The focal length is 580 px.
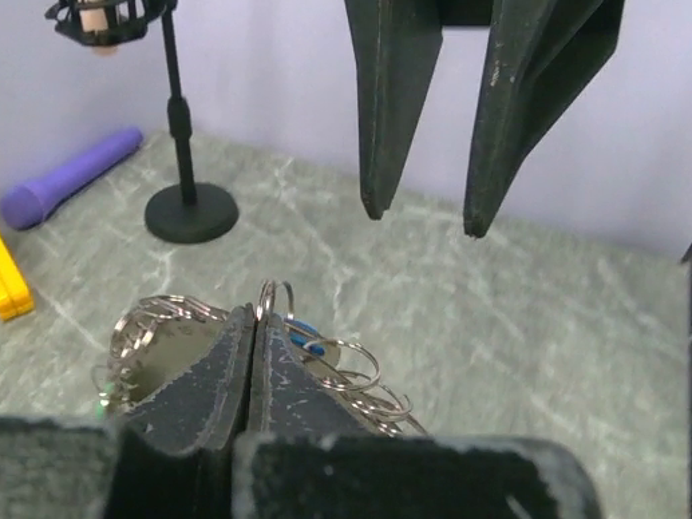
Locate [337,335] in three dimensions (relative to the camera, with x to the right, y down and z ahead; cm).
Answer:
(-0.9, 7.1, 55.2)

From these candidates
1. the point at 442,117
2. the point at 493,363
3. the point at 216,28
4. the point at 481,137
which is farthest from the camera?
the point at 216,28

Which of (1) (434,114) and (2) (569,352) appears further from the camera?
(1) (434,114)

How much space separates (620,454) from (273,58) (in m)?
0.593

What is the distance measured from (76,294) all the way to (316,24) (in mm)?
429

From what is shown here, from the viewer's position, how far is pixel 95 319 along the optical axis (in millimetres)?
542

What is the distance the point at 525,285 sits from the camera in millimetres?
624

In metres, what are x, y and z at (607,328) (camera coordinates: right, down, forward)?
(0.249, 0.066, 0.584)

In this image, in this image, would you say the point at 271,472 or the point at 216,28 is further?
the point at 216,28

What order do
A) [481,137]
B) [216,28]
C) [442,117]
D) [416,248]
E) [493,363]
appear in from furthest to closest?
[216,28] > [442,117] > [416,248] > [493,363] > [481,137]

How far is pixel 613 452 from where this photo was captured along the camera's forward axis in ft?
1.564

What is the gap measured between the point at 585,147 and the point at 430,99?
18.2 cm

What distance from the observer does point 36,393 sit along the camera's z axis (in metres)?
0.473

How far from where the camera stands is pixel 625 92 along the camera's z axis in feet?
2.057

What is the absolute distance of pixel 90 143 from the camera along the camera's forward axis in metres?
0.725

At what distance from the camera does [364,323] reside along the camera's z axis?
56.5 centimetres

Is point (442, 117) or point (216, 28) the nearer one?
point (442, 117)

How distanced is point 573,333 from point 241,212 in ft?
1.256

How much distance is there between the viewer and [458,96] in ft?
2.261

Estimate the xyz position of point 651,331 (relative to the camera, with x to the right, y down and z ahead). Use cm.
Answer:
(28.9, 6.8, 58.4)

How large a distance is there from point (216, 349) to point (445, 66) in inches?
24.83

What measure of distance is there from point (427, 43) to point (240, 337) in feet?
0.386

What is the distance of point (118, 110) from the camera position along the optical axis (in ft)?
2.484
